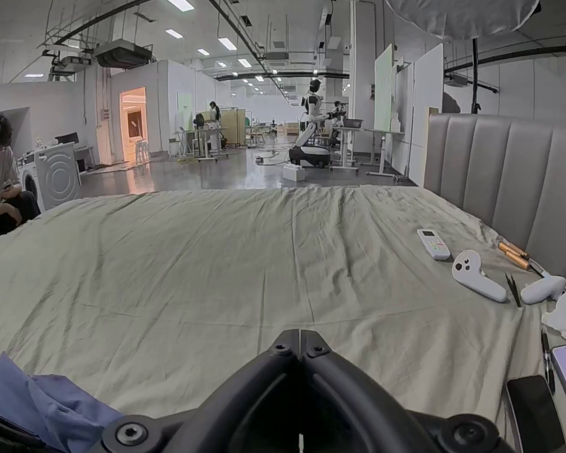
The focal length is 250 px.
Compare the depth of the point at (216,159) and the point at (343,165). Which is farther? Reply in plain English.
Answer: Depth comparison of the point at (216,159) and the point at (343,165): the farther is the point at (216,159).
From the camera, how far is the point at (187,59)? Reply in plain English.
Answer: The scene depth at the point at (187,59) is 6.1 m.
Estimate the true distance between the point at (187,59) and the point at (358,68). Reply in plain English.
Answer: The distance of the point at (187,59) from the point at (358,68) is about 5.1 m.
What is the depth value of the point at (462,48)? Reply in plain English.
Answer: The point at (462,48) has a depth from the camera of 5.0 m.
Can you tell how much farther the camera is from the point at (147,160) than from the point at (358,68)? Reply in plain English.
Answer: The distance from the camera to the point at (147,160) minus the distance to the point at (358,68) comes out to 1.2 m.
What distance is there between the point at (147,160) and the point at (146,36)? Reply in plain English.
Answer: The vector from the point at (147,160) to the point at (146,36) has a length of 3.8 m.
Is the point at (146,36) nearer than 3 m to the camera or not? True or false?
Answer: false
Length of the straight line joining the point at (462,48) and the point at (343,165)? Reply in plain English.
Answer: As the crow flies, the point at (462,48) to the point at (343,165) is 6.7 m.
